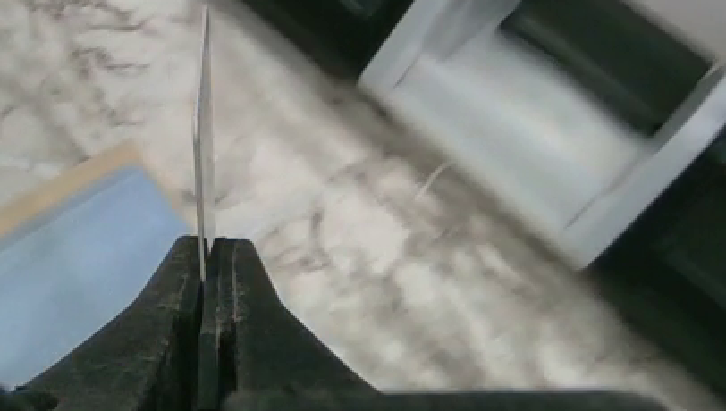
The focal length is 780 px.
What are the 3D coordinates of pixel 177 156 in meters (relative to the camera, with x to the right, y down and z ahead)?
(-0.082, -0.022, 0.335)

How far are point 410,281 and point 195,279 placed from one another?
220 millimetres

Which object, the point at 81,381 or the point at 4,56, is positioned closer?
the point at 81,381

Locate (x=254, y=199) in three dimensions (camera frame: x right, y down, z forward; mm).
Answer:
(-47, -3, 333)

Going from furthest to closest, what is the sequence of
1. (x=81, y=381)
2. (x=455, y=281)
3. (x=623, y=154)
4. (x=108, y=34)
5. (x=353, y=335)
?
(x=623, y=154), (x=108, y=34), (x=455, y=281), (x=353, y=335), (x=81, y=381)

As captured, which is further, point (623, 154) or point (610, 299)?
point (623, 154)

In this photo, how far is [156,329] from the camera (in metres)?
0.10

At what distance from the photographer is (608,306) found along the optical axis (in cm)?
34.6

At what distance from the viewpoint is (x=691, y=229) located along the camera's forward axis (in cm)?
37.0

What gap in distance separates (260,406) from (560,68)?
382 millimetres

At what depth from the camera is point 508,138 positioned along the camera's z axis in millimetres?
324

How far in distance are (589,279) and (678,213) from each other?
2.32 inches

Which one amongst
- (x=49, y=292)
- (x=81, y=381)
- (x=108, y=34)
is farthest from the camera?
(x=108, y=34)

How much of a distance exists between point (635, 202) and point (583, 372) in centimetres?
7.3

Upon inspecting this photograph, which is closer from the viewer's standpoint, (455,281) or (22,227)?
(22,227)

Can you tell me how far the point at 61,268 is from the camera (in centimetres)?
29.2

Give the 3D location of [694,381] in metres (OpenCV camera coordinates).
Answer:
(0.131, 0.070, 0.338)

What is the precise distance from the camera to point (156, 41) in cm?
36.1

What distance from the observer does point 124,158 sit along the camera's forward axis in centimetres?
32.7

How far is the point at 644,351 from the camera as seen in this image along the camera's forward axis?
0.34m

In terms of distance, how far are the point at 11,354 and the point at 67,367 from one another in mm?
212

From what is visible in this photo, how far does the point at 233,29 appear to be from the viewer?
0.38 m

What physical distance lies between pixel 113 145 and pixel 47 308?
0.270ft
